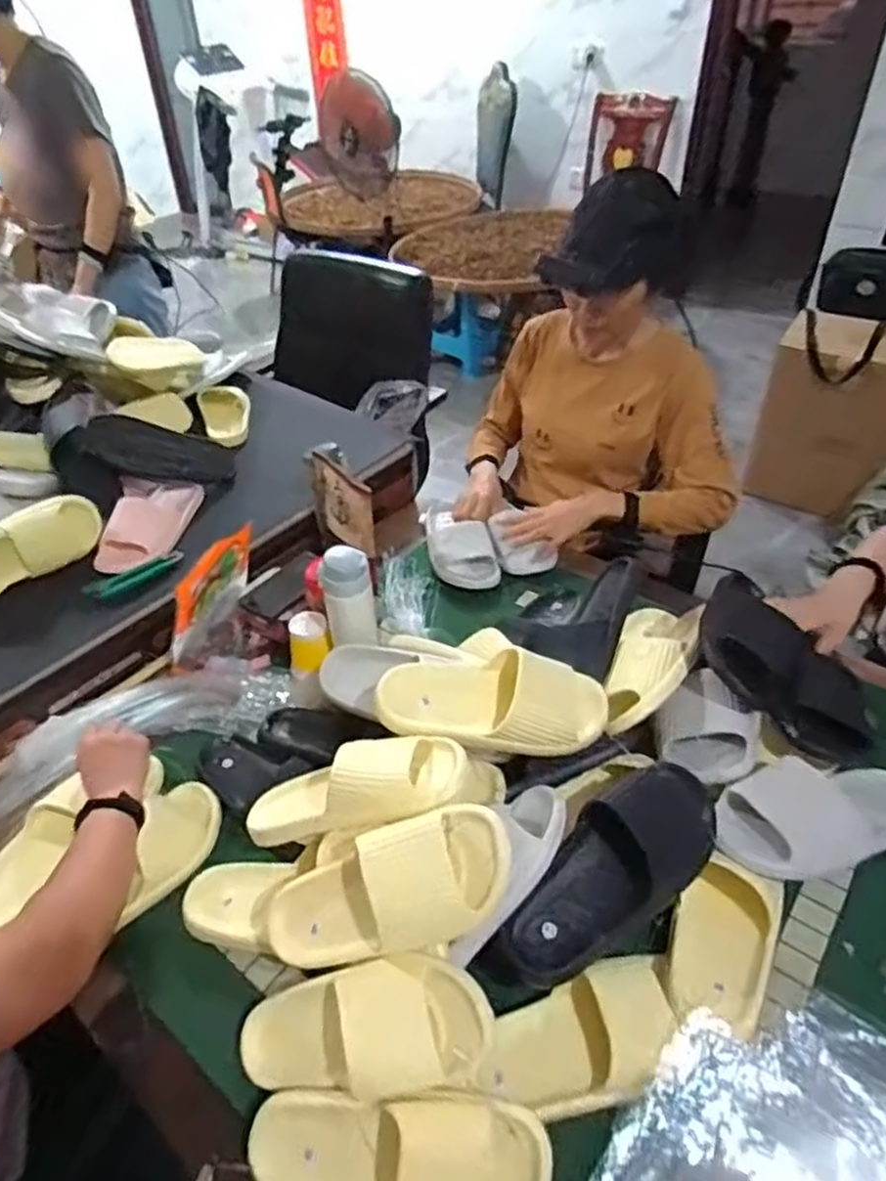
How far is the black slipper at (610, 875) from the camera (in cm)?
70.1
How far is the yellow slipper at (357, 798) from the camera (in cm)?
74.6
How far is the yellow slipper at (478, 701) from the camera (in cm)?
80.7
